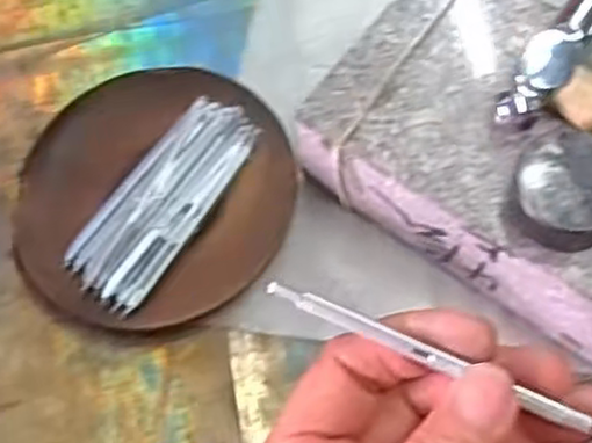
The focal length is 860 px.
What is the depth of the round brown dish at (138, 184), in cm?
36.8
